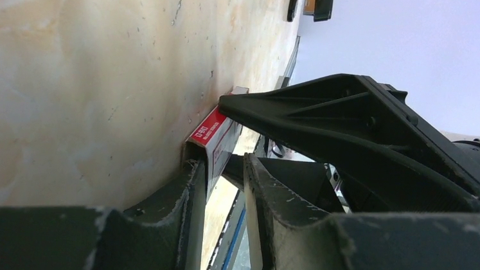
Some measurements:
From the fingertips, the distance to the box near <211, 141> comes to 16 mm.
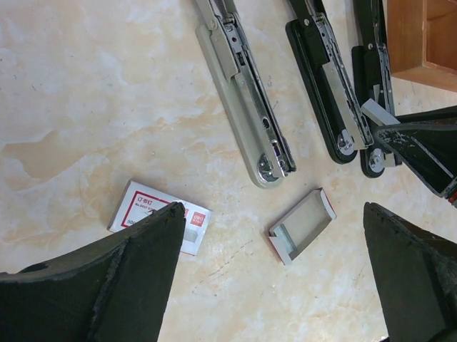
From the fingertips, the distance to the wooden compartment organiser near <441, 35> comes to 402 mm.
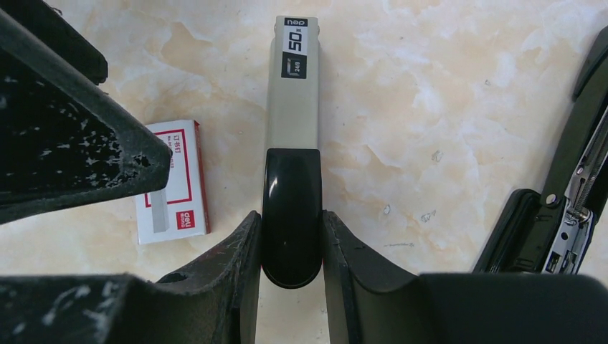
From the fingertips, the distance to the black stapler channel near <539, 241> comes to 129 mm.
